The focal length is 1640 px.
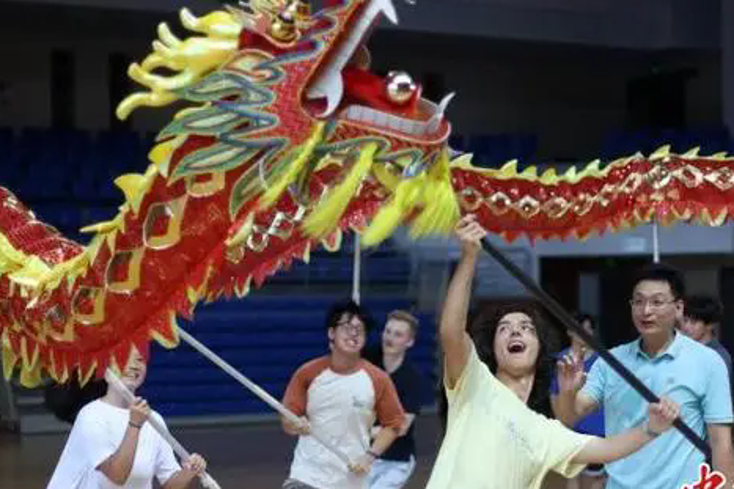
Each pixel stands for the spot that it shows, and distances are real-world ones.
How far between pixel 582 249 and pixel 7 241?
21.4 metres

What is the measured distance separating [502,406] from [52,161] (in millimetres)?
20963

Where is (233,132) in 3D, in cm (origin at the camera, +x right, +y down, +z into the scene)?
(-34, -29, 422)

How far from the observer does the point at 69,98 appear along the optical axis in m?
28.5

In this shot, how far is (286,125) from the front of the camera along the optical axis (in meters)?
4.21

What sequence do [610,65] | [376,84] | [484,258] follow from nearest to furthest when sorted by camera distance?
1. [376,84]
2. [484,258]
3. [610,65]

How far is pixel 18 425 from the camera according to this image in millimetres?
22948

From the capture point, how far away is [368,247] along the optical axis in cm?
437

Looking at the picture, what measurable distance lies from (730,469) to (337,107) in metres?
2.75

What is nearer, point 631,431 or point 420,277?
point 631,431

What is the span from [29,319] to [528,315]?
1579mm

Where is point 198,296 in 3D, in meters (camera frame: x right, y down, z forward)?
(-0.48, 0.15, 4.63)

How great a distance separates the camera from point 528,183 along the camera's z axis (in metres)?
7.83

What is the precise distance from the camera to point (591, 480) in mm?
12949

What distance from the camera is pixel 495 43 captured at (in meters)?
29.0

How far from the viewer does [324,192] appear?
4307mm

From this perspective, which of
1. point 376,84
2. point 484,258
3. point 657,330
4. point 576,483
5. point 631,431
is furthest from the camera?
point 484,258

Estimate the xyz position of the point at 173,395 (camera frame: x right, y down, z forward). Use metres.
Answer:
(-2.77, 2.16, 23.47)

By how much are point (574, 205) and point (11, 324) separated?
3560 mm

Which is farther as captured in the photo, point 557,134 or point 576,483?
point 557,134

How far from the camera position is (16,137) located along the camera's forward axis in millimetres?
26294

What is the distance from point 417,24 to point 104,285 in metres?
22.8

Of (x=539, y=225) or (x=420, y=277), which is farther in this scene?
(x=420, y=277)
